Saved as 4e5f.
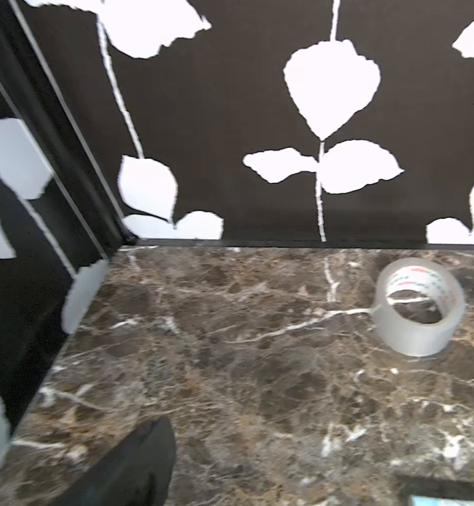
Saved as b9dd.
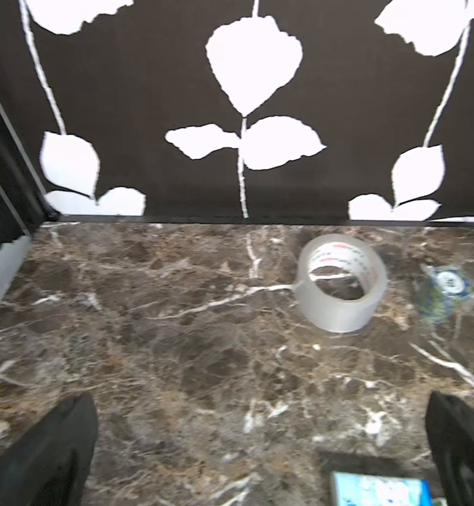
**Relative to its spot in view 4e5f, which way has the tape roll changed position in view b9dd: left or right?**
left

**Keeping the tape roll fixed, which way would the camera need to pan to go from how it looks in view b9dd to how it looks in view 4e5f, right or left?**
left

